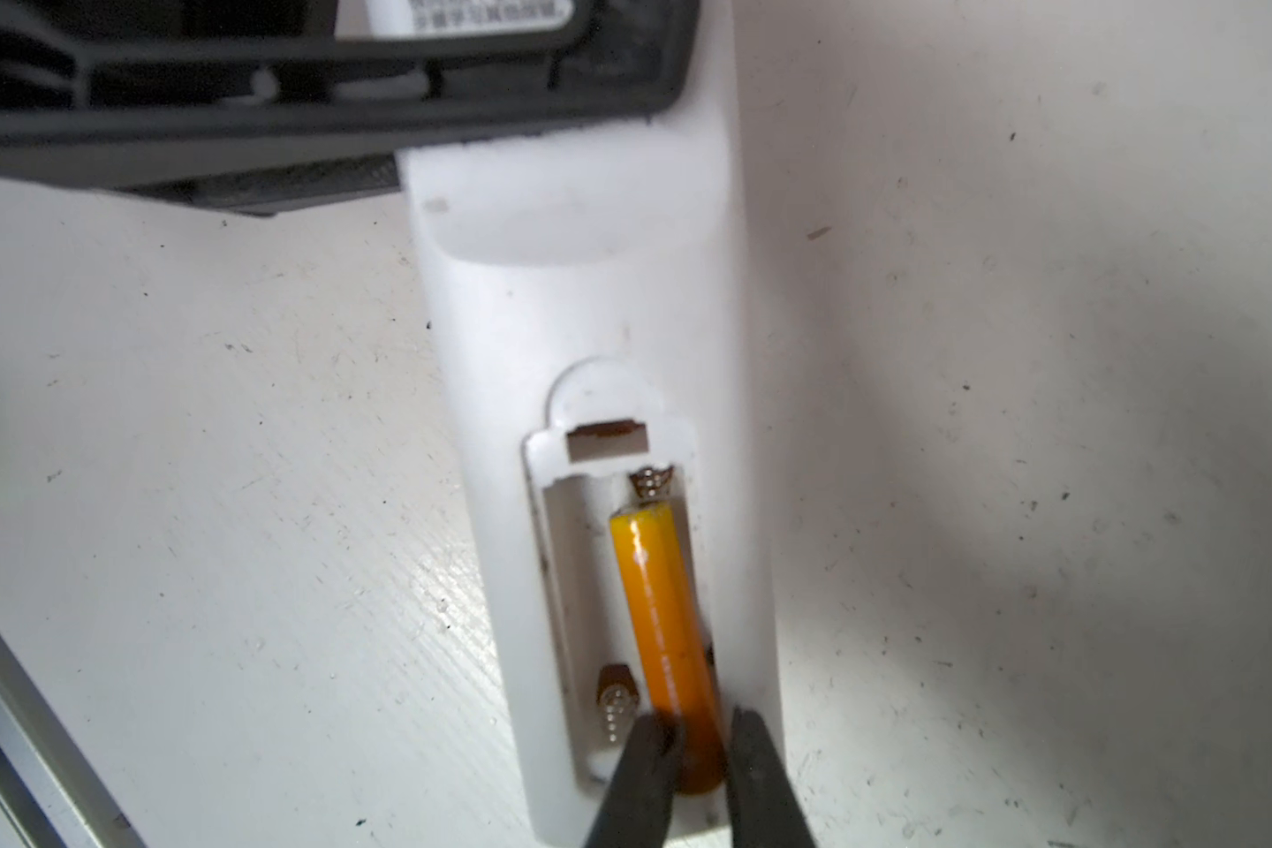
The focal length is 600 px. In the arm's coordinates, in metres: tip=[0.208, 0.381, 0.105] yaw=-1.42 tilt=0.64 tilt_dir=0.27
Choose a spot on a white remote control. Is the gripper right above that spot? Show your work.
White remote control: pixel (588, 293)
Going straight down, the gripper lands at: (693, 739)
Error right in the image ≈ -0.012 m
Error up in the image ≈ 0.061 m
Image right, in the arm's axes = (cos(yaw), sin(yaw)) = (cos(-1.42), sin(-1.42)) = (0.150, -0.989)
Image up, in the arm's axes = (-sin(yaw), cos(yaw)) = (0.989, 0.150)
Move = error right · image right + error up · image up = -0.012 · (0.150, -0.989) + 0.061 · (0.989, 0.150) = (0.059, 0.021) m
New position = tip + move = (0.208, 0.381) + (0.059, 0.021) = (0.267, 0.402) m
Length of the move = √(0.059² + 0.021²) = 0.063 m
Lined up (within 0.02 m)? 0.063 ≥ 0.02, so no
